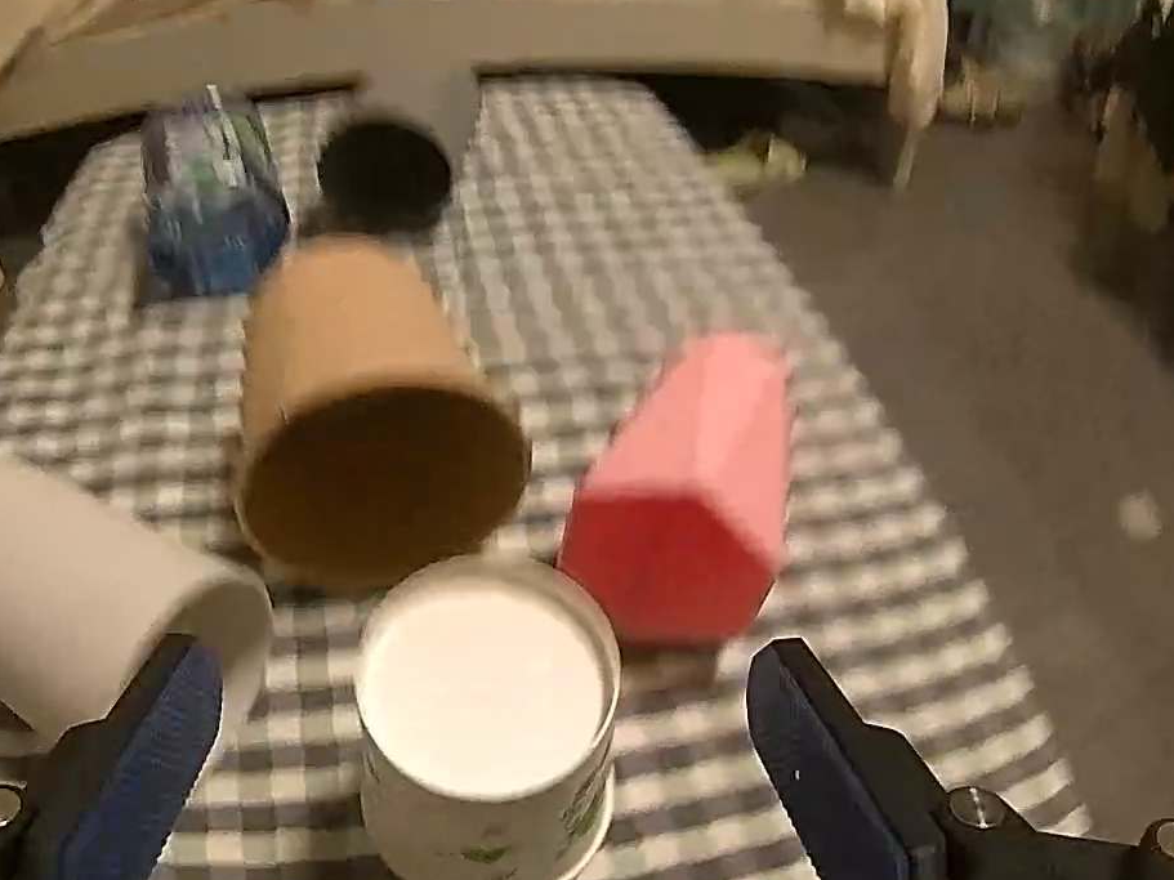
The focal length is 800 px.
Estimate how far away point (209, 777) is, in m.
0.212
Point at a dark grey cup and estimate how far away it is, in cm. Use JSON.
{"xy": [391, 161], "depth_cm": 38.6}
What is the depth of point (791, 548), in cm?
26.9
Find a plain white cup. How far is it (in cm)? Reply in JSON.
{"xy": [75, 599], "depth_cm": 17.6}
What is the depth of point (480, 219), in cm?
40.8
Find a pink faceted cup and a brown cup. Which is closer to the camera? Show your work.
Pink faceted cup: pixel (684, 496), depth ~ 20.4 cm
Brown cup: pixel (371, 432), depth ~ 29.1 cm
Depths: 20.4 < 29.1
Closer to the camera: pink faceted cup
